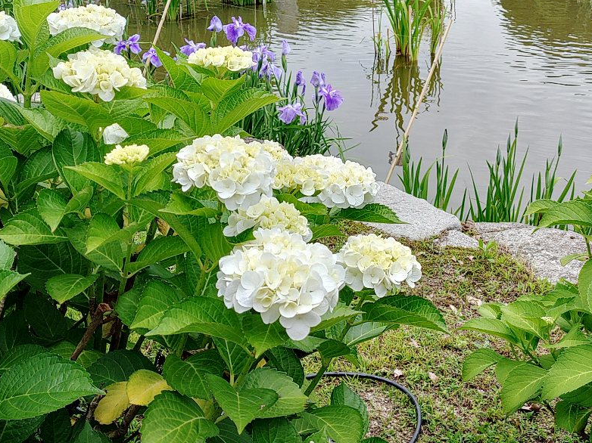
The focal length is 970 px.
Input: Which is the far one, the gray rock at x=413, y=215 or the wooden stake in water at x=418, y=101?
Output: the wooden stake in water
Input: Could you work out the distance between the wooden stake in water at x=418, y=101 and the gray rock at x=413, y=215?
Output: 95.2 centimeters
